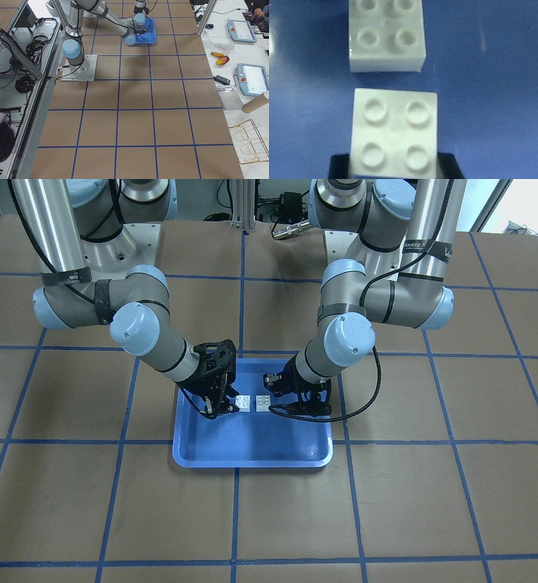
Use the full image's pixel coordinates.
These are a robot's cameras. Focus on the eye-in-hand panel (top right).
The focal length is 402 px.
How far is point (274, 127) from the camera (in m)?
0.174
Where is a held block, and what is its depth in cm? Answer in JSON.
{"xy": [394, 134], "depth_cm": 14.8}
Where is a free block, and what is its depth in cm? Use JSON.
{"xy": [386, 30], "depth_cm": 16.8}
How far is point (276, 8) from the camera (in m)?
0.196
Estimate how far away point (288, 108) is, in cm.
17.7
